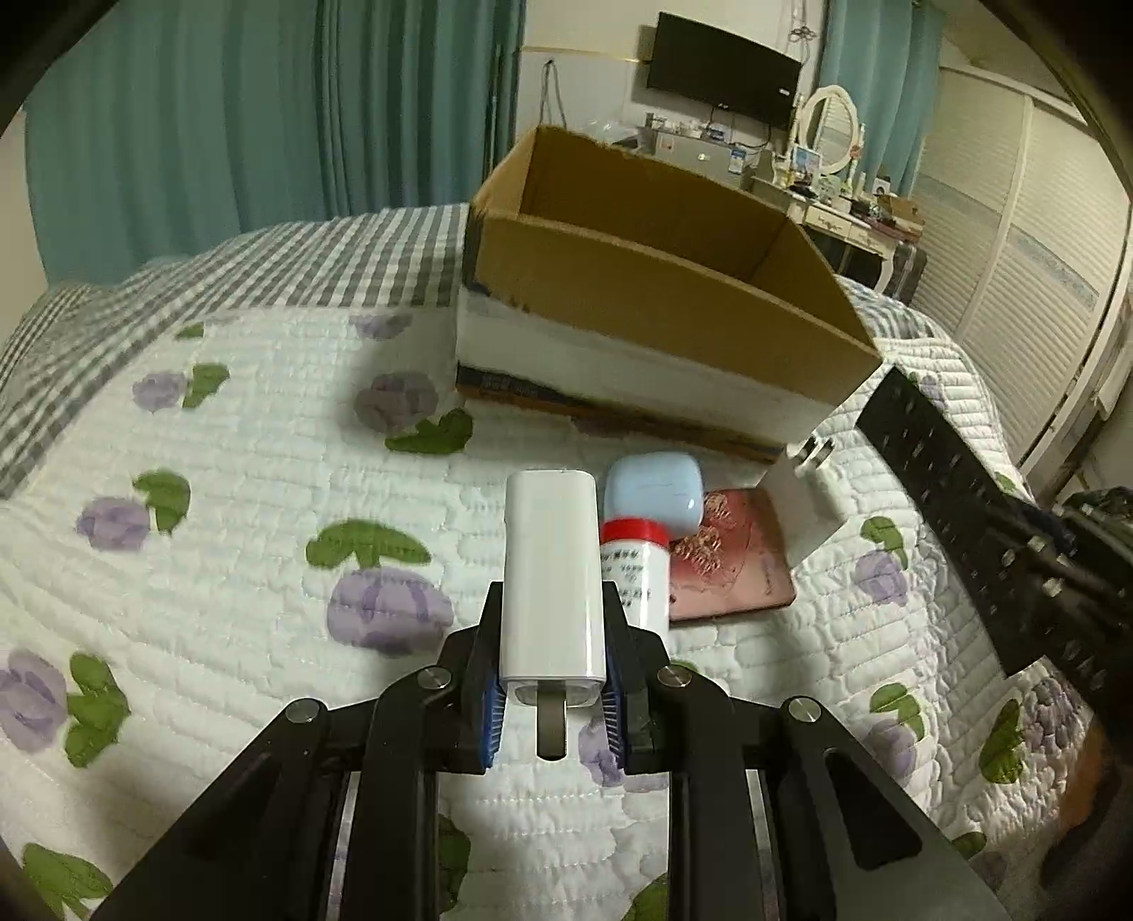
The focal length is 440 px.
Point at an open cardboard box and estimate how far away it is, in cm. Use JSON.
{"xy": [658, 297], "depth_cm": 16.8}
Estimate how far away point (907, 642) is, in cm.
17.8
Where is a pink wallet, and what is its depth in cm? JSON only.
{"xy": [729, 560], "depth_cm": 19.2}
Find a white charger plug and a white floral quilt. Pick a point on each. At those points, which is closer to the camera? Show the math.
White charger plug: pixel (552, 574), depth ≈ 9.4 cm
White floral quilt: pixel (248, 496), depth ≈ 17.2 cm
Comparison: 9.4 < 17.2
Closer to the camera: white charger plug
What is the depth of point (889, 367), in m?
0.28
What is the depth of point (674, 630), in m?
0.19
